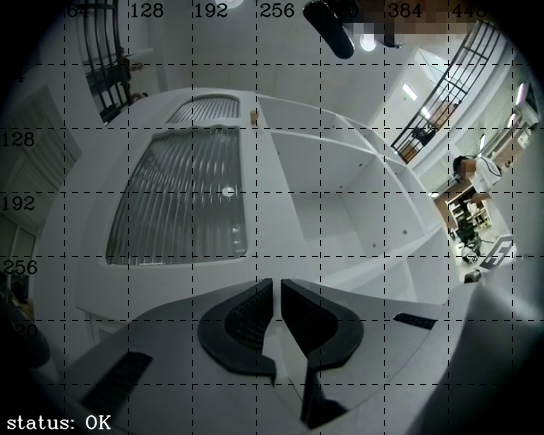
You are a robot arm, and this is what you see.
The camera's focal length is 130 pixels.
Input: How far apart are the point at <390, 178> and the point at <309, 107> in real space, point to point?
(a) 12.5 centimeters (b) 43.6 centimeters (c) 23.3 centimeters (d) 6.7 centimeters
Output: b
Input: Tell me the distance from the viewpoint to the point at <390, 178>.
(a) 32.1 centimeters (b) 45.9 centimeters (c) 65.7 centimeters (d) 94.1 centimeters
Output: a
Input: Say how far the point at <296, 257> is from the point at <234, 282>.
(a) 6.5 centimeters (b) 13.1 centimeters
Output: a
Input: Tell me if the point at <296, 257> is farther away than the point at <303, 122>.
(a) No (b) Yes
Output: a
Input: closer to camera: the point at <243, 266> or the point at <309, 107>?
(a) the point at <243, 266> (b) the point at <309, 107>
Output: a
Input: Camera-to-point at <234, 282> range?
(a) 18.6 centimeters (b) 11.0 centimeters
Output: b
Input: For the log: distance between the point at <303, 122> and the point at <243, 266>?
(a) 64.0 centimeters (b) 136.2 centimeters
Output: a
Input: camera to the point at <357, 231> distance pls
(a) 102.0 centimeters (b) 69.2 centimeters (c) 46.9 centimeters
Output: c
